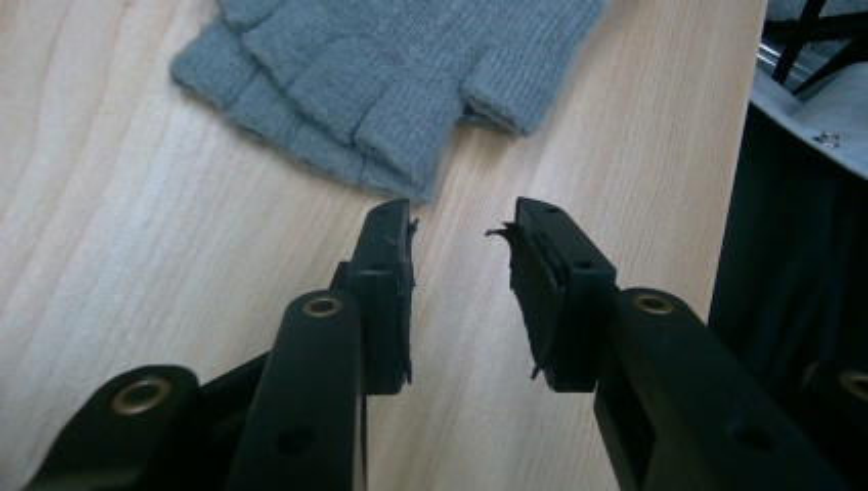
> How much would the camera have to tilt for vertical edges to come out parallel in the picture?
about 74 degrees
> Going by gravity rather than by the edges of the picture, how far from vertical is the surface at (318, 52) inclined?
about 81 degrees
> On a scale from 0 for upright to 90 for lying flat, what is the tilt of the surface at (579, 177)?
about 90 degrees
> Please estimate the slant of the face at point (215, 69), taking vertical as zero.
about 86 degrees
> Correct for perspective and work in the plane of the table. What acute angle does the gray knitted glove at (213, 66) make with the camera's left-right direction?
about 35 degrees
